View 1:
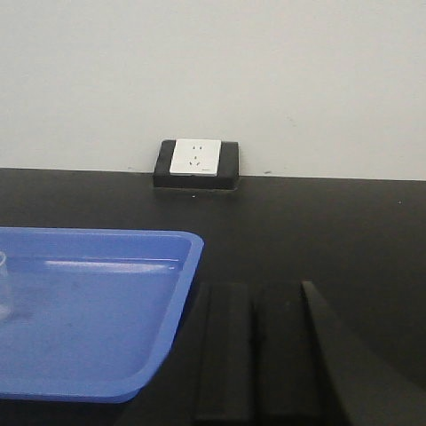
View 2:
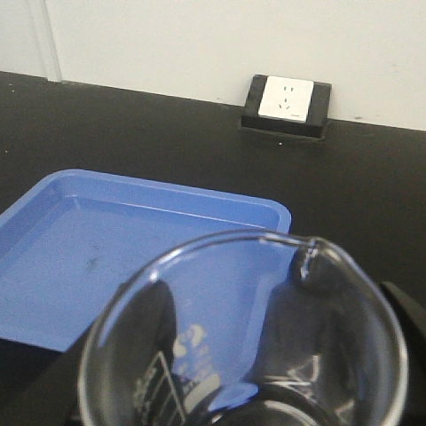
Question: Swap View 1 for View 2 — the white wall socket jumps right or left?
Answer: right

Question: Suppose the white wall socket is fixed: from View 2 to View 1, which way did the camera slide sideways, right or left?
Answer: right

